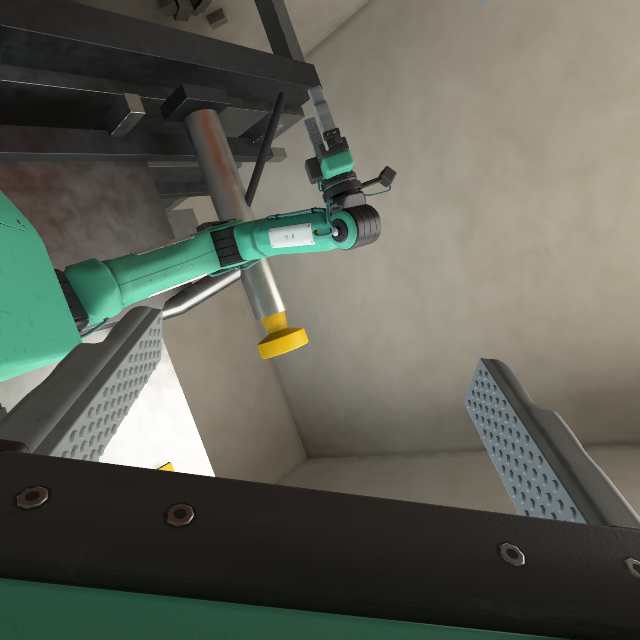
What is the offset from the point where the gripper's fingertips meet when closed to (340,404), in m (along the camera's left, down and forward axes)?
(-0.172, 0.696, 3.715)

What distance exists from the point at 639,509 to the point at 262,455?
2702 millimetres

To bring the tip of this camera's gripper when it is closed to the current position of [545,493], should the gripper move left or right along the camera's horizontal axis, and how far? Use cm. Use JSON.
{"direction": "right", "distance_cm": 5.5}

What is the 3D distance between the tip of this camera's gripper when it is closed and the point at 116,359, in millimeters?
68

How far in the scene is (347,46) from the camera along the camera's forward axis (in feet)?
9.909

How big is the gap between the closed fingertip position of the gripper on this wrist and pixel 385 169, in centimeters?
70.7

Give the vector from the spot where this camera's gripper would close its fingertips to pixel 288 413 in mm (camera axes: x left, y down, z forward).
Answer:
(291, 850, 4100)

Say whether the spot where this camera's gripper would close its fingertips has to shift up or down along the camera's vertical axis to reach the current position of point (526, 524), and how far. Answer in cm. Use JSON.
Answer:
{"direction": "down", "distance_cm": 2.1}

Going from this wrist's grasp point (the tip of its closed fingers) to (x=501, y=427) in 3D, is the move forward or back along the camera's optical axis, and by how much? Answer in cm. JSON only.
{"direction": "back", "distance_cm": 2.5}

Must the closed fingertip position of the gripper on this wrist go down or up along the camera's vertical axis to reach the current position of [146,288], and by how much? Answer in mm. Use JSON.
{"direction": "up", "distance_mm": 74}

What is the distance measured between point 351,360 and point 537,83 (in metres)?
2.197

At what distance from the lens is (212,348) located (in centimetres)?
382.3

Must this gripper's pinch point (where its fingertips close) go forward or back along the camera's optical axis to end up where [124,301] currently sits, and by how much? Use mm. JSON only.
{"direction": "forward", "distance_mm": 708}

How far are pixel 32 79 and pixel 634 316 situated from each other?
280.5cm

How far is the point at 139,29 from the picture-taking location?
144.6 cm

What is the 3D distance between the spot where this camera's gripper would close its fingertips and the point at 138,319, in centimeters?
6.2

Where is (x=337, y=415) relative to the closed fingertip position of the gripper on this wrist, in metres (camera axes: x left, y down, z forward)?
(-0.149, 0.800, 3.768)

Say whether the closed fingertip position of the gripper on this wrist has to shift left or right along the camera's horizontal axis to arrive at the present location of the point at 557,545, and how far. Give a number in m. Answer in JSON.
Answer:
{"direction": "right", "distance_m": 0.038}

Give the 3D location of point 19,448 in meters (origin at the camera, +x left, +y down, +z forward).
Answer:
(0.056, 0.024, 0.086)

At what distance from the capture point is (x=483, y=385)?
15.7 centimetres
